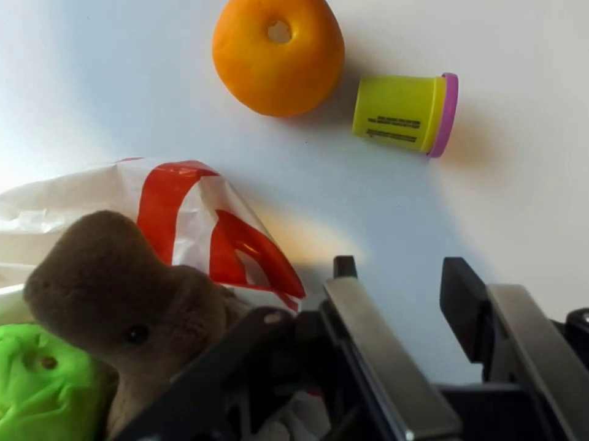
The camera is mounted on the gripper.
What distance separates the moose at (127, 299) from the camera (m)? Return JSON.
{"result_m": 0.148}
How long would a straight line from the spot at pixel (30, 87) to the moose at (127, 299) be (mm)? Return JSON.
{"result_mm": 208}
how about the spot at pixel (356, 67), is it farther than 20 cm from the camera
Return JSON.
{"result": true}
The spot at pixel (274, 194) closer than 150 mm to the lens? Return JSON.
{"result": false}
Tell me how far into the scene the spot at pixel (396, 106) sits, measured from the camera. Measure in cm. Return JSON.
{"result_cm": 25.3}
